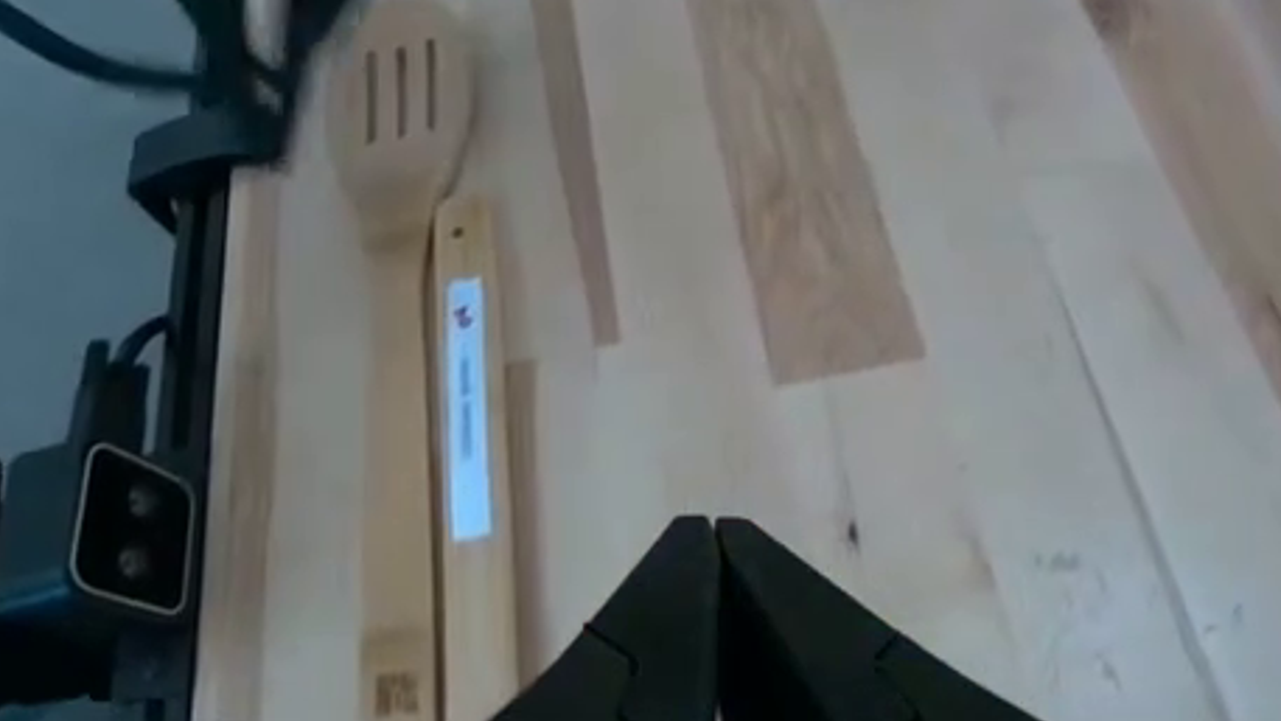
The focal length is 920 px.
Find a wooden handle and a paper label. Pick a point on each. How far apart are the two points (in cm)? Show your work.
Wooden handle: at (480, 674), depth ≈ 25.6 cm
Paper label: at (469, 455), depth ≈ 28.3 cm
Offset in the image plane ≈ 6.0 cm
Depth offset = 28.3 - 25.6 = 2.7 cm
Total distance = √(offset in the image plane² + depth offset²) = √(6.0² + 2.7²) = 6.6 cm
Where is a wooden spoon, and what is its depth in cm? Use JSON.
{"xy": [399, 127], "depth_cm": 34.3}
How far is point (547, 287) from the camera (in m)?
0.306
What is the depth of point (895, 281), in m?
0.284
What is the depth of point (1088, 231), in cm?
28.0
